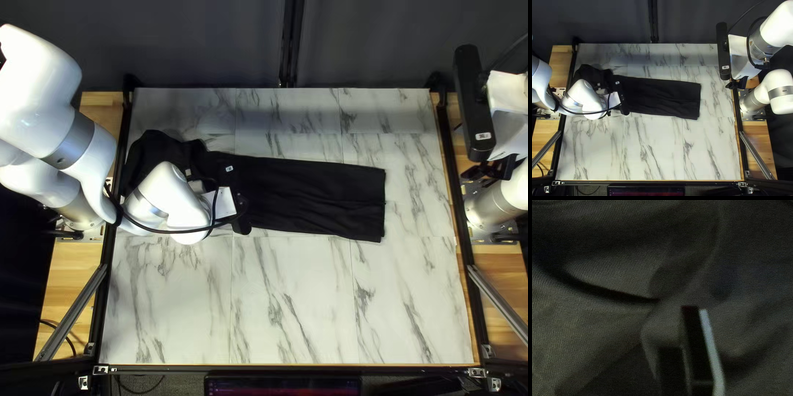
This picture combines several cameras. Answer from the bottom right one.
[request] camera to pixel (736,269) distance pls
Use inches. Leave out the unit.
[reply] 6.7
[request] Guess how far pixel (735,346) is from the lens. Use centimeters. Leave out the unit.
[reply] 17.5
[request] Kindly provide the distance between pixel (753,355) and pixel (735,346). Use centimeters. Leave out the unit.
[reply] 0.7
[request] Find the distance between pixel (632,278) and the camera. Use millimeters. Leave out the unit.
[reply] 192
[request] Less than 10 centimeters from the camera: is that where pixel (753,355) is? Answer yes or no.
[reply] No.
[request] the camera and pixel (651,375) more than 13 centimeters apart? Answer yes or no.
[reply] Yes.
